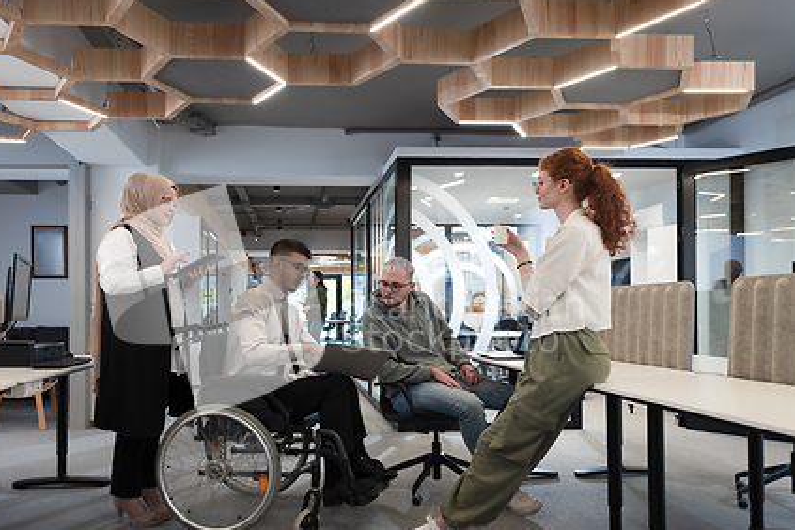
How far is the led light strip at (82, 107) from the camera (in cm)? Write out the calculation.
Edges: (57, 99), (107, 117)
Real size ≈ 32.3 cm
Size in pixels = √((107 - 57)² + (117 - 99)²) = 53 px
Focal length ≈ 560 px
Distance from the camera = focal length · real size / size in pixels = 560 · 32.3 / 53 = 341.3 cm
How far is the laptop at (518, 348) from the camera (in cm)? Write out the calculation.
Edges: (484, 356), (530, 327)
Real size ≈ 29.6 cm
Size in pixels = √((530 - 484)² + (356 - 327)²) = 54 px
Distance from the camera = focal length · real size / size in pixels = 560 · 29.6 / 54 = 307.0 cm
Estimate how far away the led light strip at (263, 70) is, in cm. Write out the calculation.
Edges: (246, 57), (285, 84)
Real size ≈ 26.2 cm
Size in pixels = √((285 - 246)² + (84 - 57)²) = 47 px
Distance from the camera = focal length · real size / size in pixels = 560 · 26.2 / 47 = 312.2 cm
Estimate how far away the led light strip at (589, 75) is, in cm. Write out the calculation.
Edges: (554, 88), (617, 66)
Real size ≈ 37.1 cm
Size in pixels = √((617 - 554)² + (88 - 66)²) = 67 px
Distance from the camera = focal length · real size / size in pixels = 560 · 37.1 / 67 = 310.1 cm
